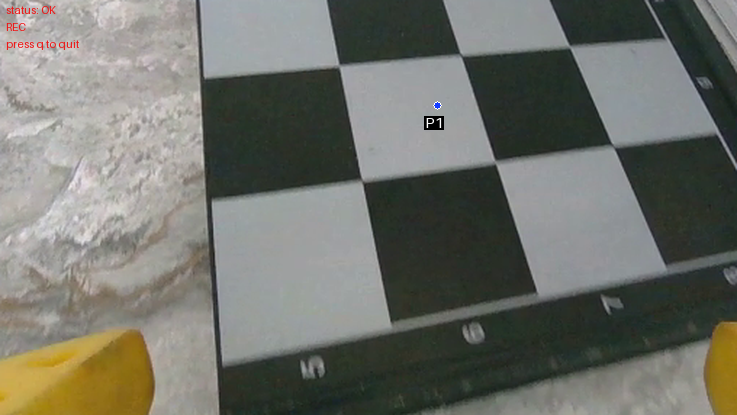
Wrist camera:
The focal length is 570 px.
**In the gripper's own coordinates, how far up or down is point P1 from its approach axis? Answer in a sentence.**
Point P1 is 8mm up.

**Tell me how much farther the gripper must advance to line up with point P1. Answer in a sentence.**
That'd be 92mm.

